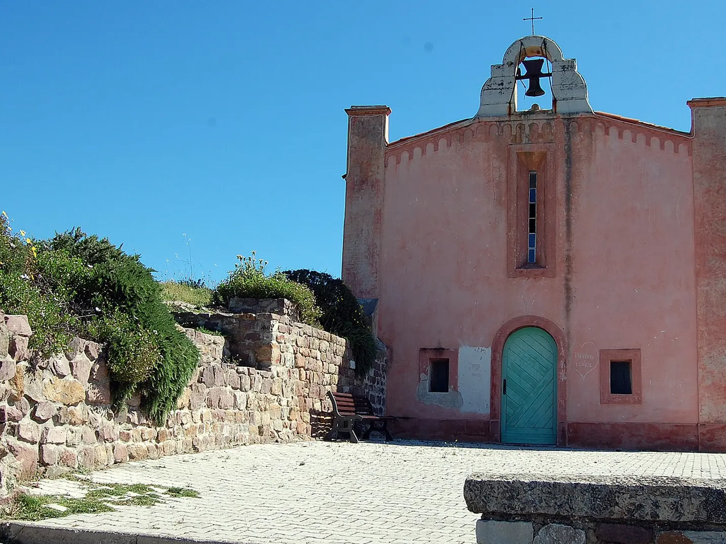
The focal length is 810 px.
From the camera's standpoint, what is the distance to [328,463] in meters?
9.93

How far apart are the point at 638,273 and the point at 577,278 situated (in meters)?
1.25

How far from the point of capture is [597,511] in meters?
4.01

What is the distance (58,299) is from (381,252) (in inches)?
435

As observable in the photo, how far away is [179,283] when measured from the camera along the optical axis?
19.7 m

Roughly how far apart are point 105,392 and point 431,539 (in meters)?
4.07

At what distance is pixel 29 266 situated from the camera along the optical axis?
812 centimetres

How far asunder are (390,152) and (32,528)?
1449 cm

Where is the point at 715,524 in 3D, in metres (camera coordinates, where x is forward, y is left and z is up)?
(3.93, -1.71, -1.23)

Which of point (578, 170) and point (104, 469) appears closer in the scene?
point (104, 469)

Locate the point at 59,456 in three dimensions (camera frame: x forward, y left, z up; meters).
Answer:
(7.22, 2.69, -1.64)

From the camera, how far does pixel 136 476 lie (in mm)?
7622

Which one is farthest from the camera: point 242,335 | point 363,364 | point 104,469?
point 363,364

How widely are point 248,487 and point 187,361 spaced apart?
7.44ft

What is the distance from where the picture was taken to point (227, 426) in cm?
1089

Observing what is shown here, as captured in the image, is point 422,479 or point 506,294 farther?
point 506,294

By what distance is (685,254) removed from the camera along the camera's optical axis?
1685 centimetres

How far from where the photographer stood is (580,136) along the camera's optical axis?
17854 mm

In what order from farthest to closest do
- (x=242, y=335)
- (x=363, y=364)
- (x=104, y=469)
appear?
(x=363, y=364) > (x=242, y=335) > (x=104, y=469)

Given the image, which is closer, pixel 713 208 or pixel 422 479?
pixel 422 479

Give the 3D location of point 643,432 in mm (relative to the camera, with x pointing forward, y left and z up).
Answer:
(16328, -5665, -3252)

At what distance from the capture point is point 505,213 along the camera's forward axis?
17872mm

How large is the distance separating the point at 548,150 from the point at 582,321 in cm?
387
